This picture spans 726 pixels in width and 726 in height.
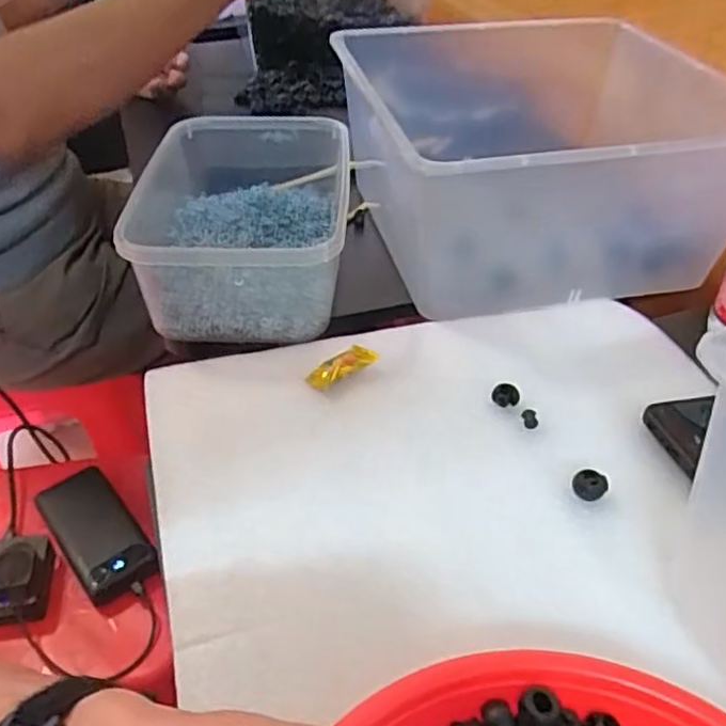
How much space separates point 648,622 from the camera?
0.347m

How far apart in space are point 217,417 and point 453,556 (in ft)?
0.582

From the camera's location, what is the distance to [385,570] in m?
0.372

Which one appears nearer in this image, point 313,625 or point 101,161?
point 313,625

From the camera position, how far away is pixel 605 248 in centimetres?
62.3

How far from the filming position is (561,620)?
0.353 m

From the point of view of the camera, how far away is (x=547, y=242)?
2.130 feet

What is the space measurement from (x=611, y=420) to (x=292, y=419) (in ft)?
0.673

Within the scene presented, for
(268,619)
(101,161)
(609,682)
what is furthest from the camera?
(101,161)

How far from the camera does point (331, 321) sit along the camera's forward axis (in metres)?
0.543

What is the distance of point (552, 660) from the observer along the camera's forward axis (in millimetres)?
304

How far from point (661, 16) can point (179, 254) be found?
0.547 m

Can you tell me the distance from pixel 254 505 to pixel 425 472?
0.103 metres

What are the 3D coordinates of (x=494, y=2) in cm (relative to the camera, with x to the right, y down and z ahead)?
(17.3, -47.3, 90.4)

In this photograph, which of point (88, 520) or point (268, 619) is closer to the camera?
point (268, 619)

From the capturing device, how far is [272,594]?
360mm

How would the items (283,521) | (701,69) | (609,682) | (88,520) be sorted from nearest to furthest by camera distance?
(609,682)
(283,521)
(701,69)
(88,520)

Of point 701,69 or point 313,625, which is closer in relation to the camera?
point 313,625

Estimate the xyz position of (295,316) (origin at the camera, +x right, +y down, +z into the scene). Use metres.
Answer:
(-0.051, -0.035, 0.513)

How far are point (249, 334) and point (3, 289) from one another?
422 millimetres

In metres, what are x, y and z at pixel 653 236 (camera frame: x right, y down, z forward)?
(0.248, -0.108, 0.596)

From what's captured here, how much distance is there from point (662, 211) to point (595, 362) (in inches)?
6.82

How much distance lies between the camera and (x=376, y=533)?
1.273 ft
